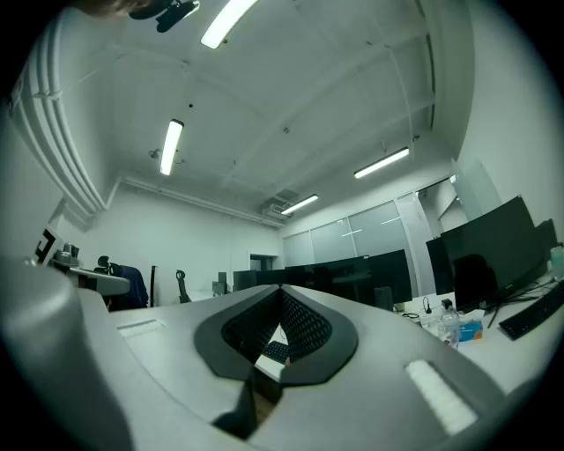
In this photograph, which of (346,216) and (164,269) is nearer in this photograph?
(164,269)

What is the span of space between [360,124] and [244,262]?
431.0cm

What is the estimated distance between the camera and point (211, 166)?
2.68 metres

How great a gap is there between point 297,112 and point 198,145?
1.94 meters

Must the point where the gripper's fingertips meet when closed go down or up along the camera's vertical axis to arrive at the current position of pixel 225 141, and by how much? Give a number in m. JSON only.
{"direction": "up", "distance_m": 1.568}

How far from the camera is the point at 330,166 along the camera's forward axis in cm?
319.5

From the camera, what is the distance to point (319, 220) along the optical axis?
12.134ft

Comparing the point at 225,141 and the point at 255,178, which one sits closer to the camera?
the point at 225,141

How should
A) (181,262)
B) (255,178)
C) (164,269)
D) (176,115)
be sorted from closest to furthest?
(176,115), (164,269), (181,262), (255,178)

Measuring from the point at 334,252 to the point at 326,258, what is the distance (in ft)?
0.89

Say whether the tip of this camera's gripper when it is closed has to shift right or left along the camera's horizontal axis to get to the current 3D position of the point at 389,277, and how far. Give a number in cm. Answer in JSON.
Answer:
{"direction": "right", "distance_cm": 76.1}

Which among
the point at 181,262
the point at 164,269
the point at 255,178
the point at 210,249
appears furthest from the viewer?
the point at 255,178

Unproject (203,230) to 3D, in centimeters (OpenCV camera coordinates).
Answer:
(-199.9, 22.1, 305.1)

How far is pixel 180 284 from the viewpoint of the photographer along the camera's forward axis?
5.610ft

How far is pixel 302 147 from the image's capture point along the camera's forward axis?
260.6cm

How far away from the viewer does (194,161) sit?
246.4 cm

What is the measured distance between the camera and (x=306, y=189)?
4.14 m

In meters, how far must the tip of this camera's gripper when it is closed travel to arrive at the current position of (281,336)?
0.97

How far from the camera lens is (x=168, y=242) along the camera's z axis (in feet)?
7.84

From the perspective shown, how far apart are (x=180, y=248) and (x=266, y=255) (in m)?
2.47

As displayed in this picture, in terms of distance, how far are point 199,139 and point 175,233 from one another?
2.09m

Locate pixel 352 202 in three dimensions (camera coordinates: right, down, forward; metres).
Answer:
(1.748, -0.490, 3.114)

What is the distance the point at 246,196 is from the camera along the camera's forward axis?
4.01 metres

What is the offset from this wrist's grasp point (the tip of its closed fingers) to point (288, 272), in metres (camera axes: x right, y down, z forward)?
(0.052, 0.332, 0.856)

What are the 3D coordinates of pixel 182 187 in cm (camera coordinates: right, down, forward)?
(-260.2, -89.8, 293.8)

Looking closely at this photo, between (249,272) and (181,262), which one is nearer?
(249,272)

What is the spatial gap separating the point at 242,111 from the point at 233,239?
300.2 centimetres
